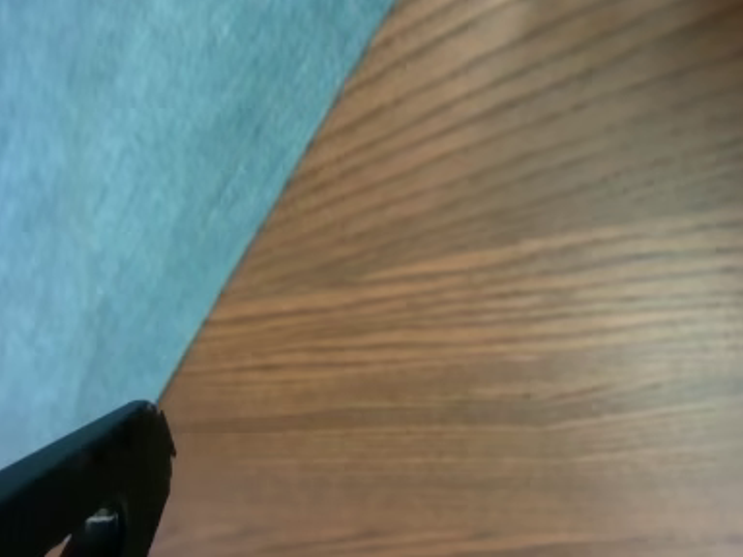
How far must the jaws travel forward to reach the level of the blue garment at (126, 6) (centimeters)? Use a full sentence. Projected onto the approach axis, the distance from the fingertips to the blue garment at (126, 6) comes to 18.7 cm.
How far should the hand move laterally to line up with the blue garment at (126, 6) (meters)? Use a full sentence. The side-to-side move that centers the gripper on the blue garment at (126, 6) is 0.135 m left.
